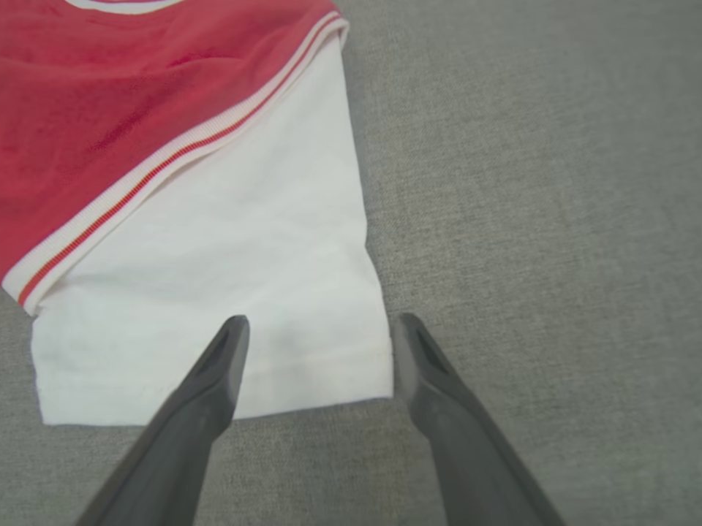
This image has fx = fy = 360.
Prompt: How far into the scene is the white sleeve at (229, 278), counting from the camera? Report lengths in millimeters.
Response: 117

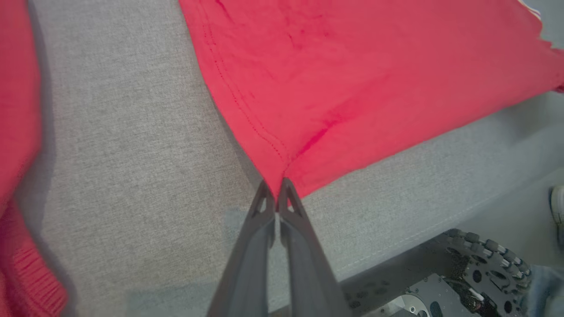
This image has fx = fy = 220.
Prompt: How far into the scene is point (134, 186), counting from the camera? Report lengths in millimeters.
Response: 142

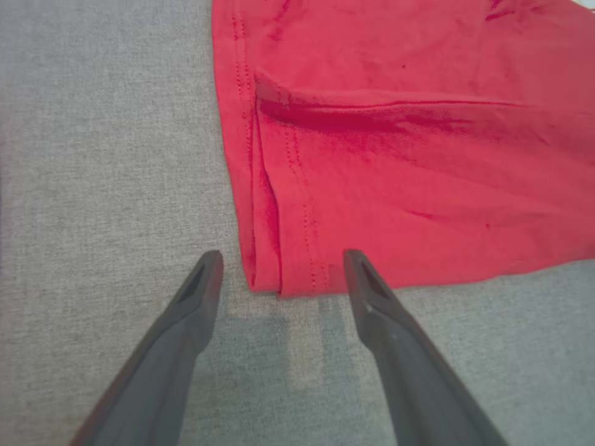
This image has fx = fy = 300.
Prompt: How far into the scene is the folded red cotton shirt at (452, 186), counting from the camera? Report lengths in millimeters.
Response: 161

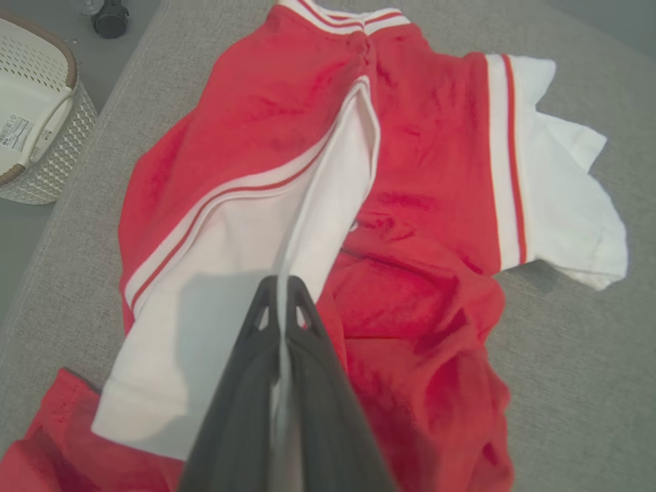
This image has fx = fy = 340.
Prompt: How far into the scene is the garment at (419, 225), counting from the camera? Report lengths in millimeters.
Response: 186

